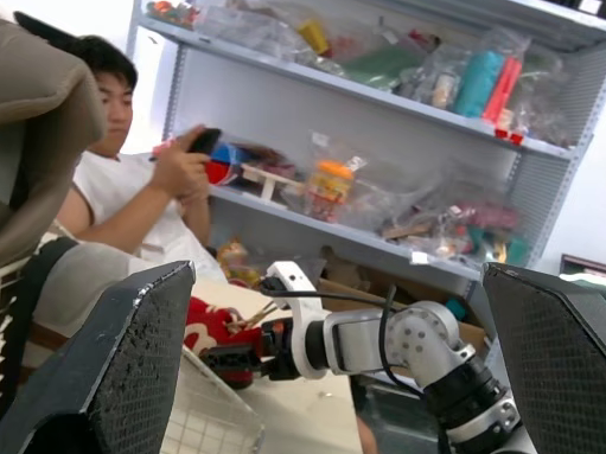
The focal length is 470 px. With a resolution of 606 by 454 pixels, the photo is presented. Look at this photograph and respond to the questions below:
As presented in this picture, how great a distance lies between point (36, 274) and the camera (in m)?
0.215

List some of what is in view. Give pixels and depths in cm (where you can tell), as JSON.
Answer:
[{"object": "seated person", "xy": [122, 183], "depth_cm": 101.0}, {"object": "wire basket", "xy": [204, 434]}]

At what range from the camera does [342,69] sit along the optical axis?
60.26 inches

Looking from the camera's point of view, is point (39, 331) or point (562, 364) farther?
point (39, 331)

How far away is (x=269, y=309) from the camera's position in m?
0.501

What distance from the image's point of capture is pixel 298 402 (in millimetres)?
511

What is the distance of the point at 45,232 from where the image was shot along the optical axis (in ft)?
0.722

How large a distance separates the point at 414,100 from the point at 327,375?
115.4cm

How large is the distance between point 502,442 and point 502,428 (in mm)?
11

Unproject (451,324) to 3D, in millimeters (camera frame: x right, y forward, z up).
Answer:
(131, 411, -86)

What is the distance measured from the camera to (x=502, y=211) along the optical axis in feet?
5.440

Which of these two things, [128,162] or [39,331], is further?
[128,162]

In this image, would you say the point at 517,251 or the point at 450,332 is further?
the point at 517,251

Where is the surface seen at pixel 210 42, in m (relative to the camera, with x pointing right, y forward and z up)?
(-0.282, 1.439, 0.565)

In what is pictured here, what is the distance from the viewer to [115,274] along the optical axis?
0.728 feet

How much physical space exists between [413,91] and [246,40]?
21.95 inches

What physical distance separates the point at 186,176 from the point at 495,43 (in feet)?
3.531

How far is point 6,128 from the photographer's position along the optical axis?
0.667 ft
